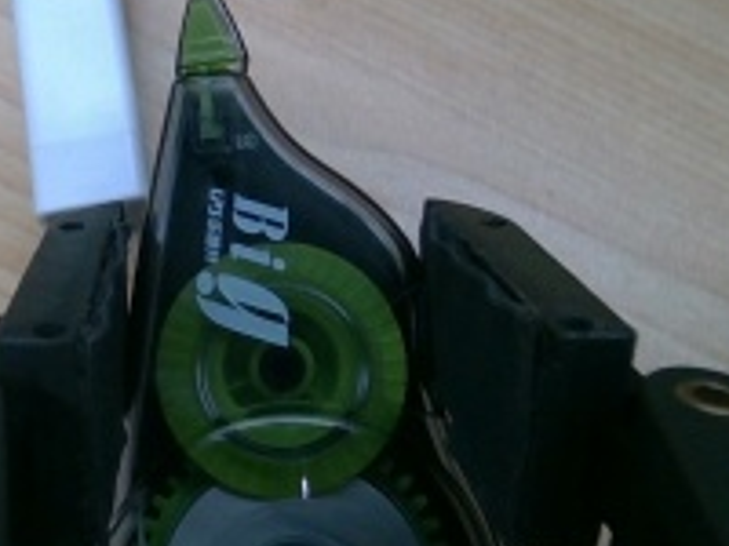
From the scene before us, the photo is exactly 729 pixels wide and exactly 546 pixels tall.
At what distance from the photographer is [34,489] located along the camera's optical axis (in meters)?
0.068

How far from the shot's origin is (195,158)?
0.085 metres

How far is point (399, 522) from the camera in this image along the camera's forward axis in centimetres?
8.5

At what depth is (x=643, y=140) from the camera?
0.166 metres

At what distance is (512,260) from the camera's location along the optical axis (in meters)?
0.086

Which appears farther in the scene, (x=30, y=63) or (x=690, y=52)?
(x=690, y=52)

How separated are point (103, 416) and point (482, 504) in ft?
0.125

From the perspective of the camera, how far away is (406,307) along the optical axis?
92 millimetres

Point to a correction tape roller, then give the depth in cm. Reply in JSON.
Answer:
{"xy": [282, 387], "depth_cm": 8.4}

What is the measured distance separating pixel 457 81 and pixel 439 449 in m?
0.093

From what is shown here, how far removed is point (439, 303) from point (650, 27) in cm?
11.0

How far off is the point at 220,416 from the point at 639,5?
13.7 cm

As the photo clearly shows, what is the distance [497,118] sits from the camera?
16.2 cm

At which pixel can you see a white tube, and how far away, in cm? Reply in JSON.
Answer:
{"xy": [67, 5], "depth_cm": 12.8}

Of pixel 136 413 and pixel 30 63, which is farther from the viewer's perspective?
pixel 30 63

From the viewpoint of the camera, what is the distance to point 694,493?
0.061 m

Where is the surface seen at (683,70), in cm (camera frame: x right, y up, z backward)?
(6.3, 4.1, -17.2)

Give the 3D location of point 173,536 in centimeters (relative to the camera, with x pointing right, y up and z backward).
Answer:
(-2.0, -2.7, -8.1)
